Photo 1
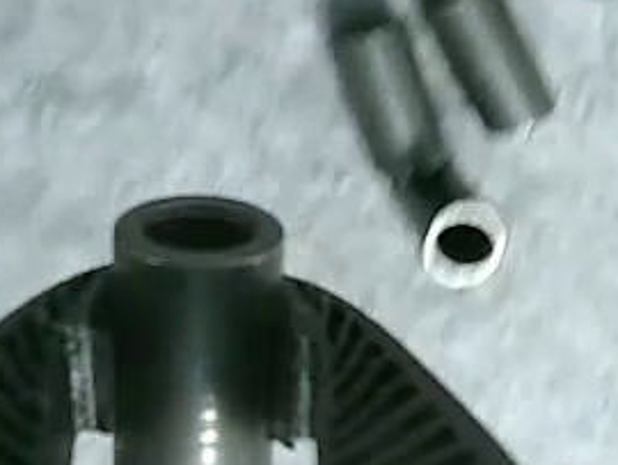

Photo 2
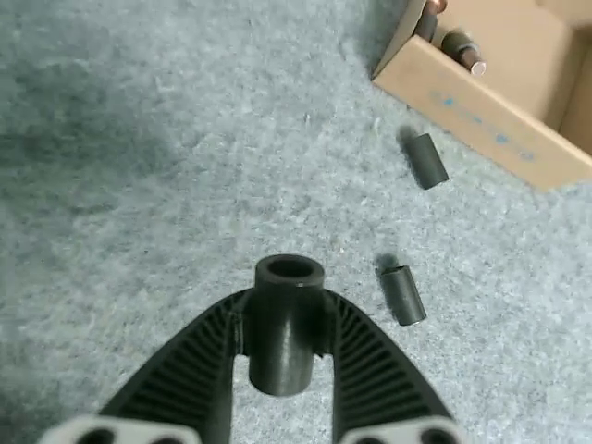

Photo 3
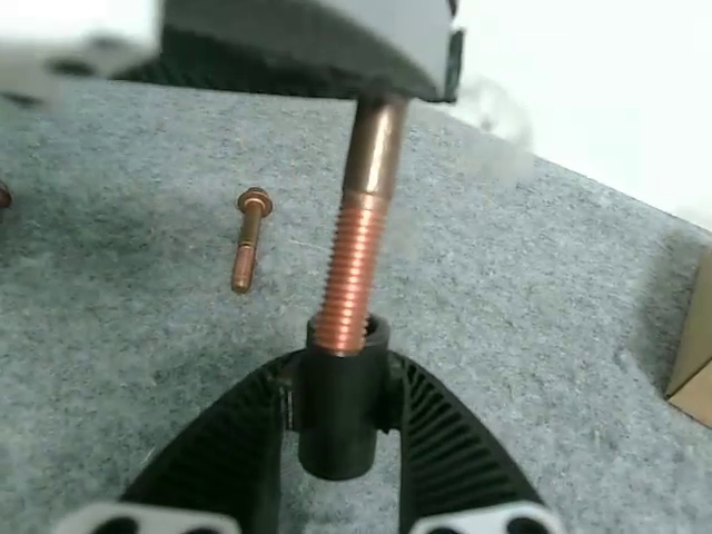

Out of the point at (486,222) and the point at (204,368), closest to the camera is the point at (204,368).
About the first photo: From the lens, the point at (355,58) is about 225 mm away.
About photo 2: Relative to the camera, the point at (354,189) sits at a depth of 269 mm.
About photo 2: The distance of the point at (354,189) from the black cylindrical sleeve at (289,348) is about 167 mm.
